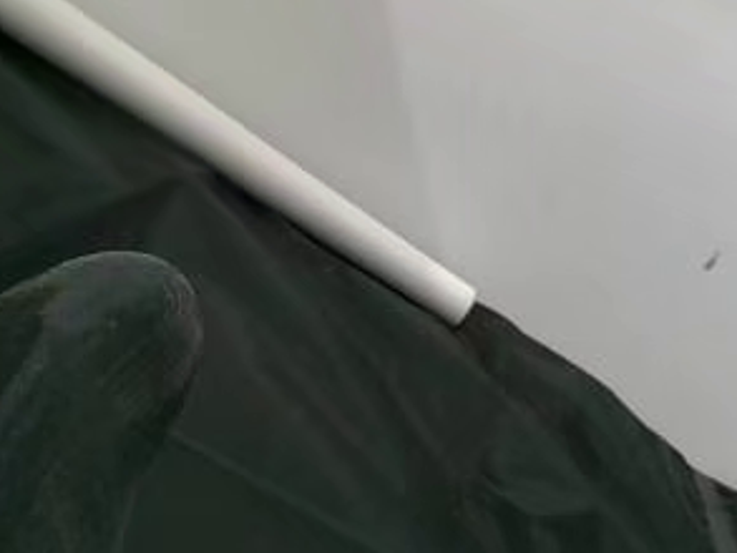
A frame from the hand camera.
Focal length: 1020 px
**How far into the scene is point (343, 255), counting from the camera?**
About 524 millimetres.

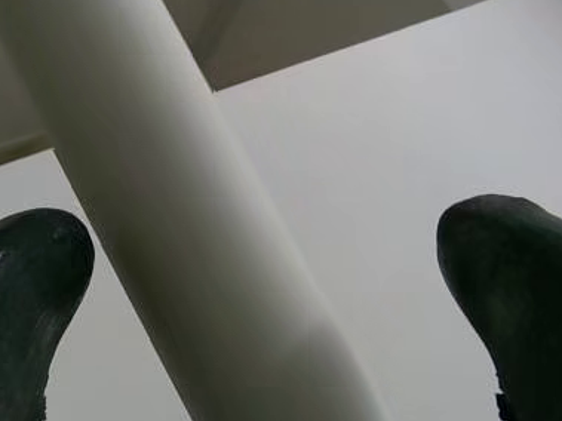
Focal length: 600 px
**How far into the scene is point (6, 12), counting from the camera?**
About 90 millimetres.

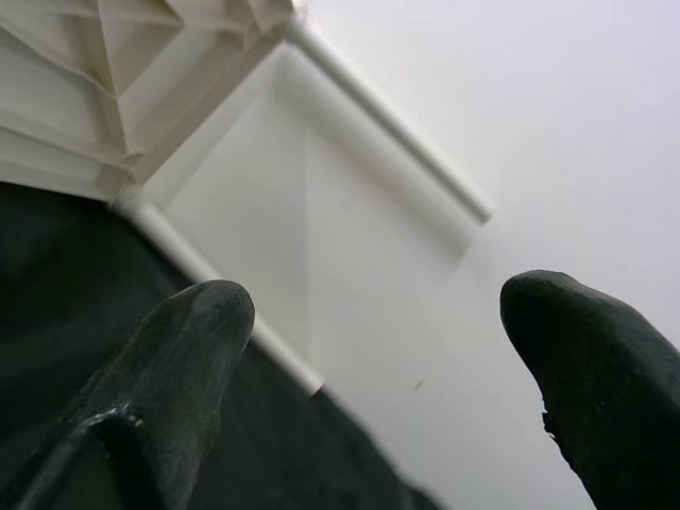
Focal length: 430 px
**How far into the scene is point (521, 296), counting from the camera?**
About 93 millimetres.

